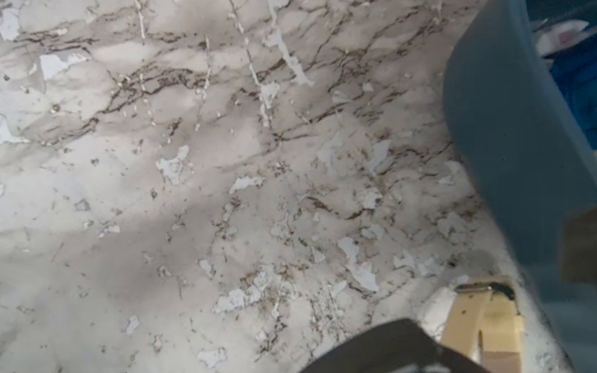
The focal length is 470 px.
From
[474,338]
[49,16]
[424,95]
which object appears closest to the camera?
[474,338]

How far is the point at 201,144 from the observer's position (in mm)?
185

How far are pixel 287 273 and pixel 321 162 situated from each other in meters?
0.045

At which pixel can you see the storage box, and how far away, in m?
(493, 84), 0.165 m

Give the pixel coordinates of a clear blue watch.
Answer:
[591,80]

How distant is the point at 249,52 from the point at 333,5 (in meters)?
0.044

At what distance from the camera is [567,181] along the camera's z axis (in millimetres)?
150

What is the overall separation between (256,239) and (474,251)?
0.090 metres

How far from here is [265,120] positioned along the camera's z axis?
0.194m

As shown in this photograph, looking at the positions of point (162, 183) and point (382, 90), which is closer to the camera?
point (162, 183)

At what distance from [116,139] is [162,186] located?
0.025 meters

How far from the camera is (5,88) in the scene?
0.571ft

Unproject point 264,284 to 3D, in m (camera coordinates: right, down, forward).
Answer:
(-0.013, 0.035, 0.176)

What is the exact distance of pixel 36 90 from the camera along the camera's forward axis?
0.177 meters

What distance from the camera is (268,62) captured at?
20.1cm

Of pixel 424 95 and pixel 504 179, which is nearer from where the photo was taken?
pixel 504 179

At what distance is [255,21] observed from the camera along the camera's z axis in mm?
205

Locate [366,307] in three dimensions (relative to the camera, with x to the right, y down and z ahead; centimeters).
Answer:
(2.6, 4.4, 18.3)

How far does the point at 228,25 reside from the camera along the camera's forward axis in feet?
0.661
